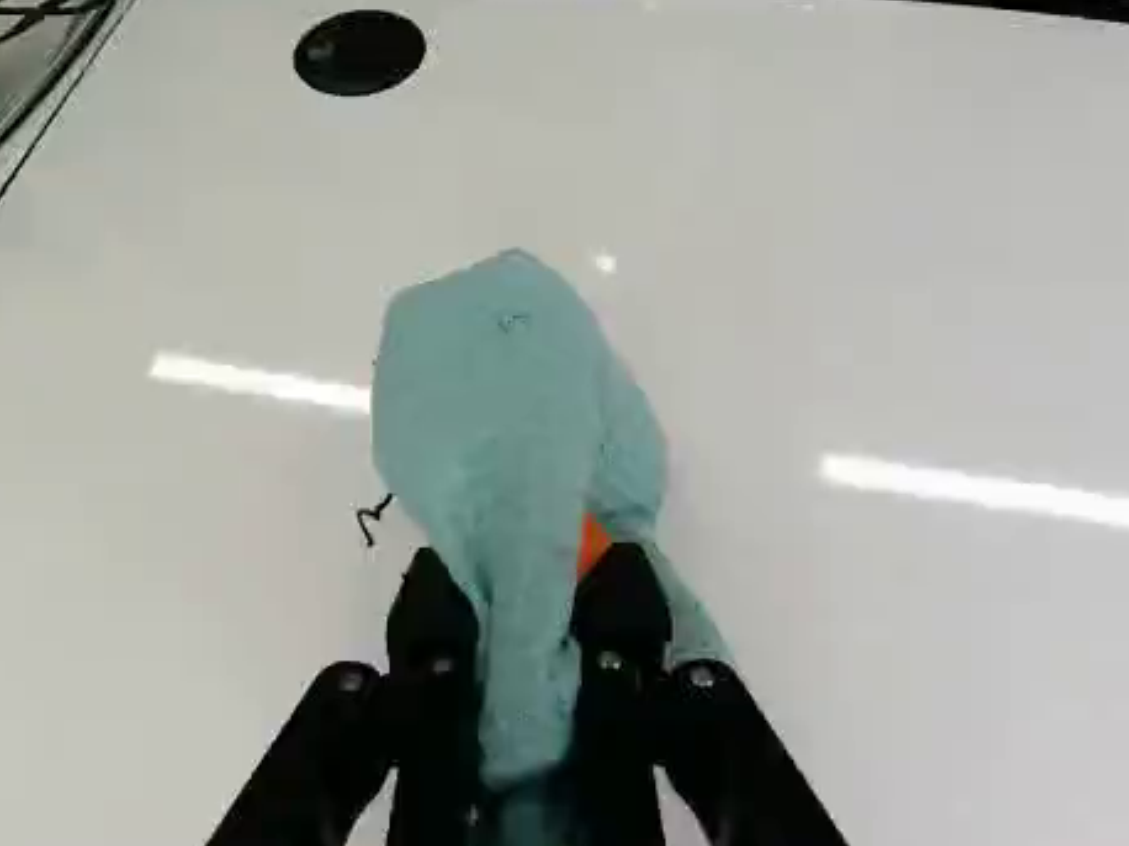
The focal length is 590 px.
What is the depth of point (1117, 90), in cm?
35.1
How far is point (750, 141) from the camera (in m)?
0.340
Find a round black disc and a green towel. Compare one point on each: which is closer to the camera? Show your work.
Round black disc: pixel (358, 53), depth ~ 38.2 cm
Green towel: pixel (516, 430), depth ~ 13.0 cm
Compare the depths: 13.0 < 38.2
Answer: green towel
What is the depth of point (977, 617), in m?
0.228
